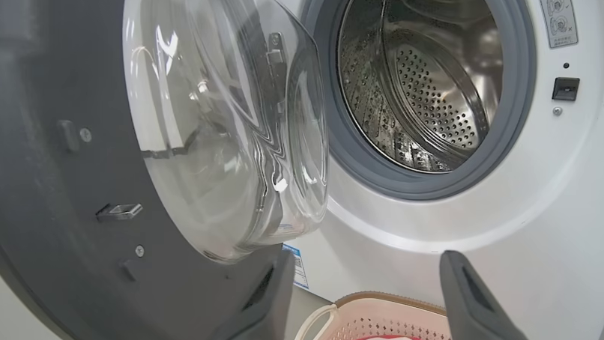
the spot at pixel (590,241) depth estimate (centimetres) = 34.4
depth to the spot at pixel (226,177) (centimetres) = 27.5
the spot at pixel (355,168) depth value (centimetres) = 57.0
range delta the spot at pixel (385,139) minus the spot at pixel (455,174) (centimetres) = 30.1
